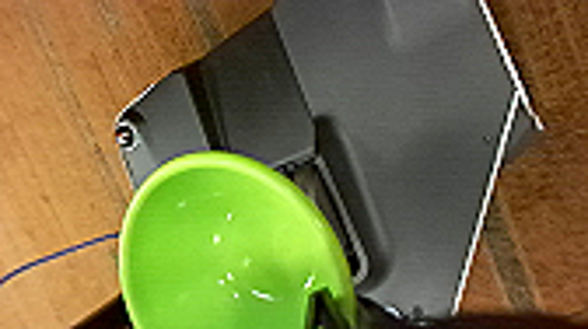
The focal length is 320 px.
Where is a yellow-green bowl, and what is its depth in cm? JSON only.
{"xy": [232, 246], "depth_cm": 15.8}
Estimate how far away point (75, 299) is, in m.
1.44
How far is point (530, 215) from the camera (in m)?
0.61
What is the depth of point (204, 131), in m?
0.53
